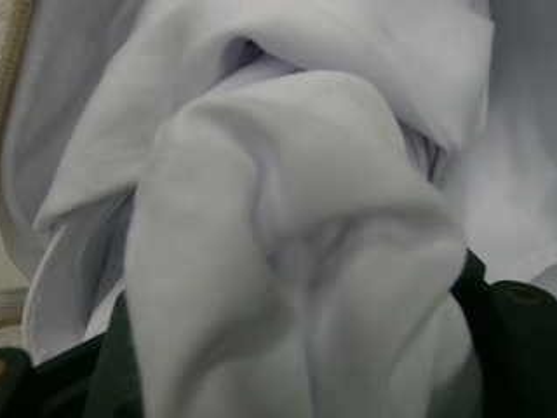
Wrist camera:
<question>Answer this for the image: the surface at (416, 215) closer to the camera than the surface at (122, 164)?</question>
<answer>Yes.</answer>
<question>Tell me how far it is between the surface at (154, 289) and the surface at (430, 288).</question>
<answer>Around 4.4 cm.</answer>
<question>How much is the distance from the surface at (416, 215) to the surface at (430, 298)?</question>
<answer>Around 1.4 cm.</answer>
